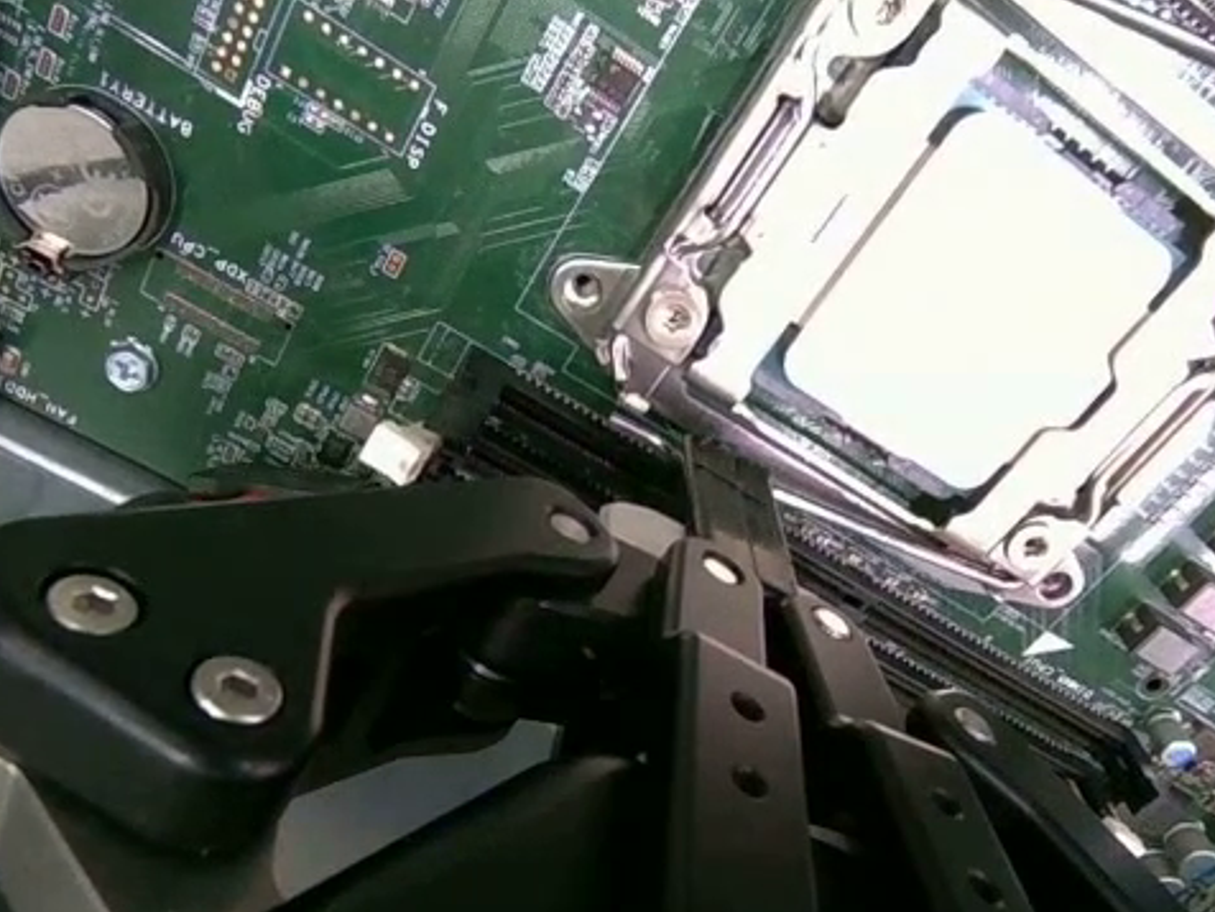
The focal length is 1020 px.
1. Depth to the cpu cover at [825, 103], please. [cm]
12.9 centimetres.
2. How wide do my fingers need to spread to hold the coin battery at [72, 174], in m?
I'd estimate 0.023 metres.
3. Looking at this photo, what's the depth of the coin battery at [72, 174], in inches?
About 5.3 inches.
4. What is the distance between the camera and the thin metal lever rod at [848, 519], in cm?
The camera is 16.4 centimetres from the thin metal lever rod at [848, 519].
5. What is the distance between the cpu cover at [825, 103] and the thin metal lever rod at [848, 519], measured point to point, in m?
Close to 0.063 metres.
